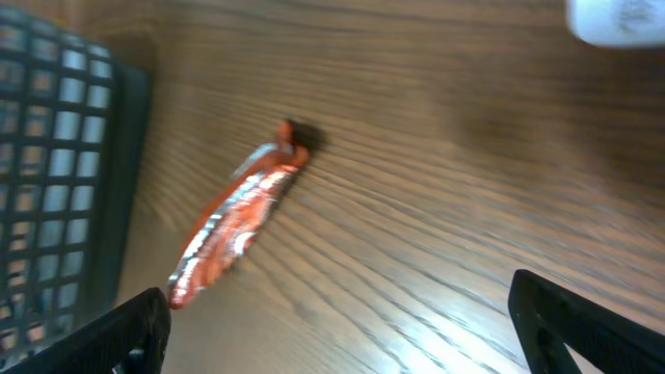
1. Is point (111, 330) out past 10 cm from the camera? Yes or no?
no
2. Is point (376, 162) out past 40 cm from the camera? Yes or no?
no
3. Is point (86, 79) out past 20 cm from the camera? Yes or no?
yes
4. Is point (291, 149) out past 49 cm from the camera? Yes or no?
no
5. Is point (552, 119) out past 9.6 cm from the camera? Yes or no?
yes
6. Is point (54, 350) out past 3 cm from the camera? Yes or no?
yes
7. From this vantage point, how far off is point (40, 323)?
Roughly 34.2 cm.
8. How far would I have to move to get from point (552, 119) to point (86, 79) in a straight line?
They're about 38.0 cm apart.
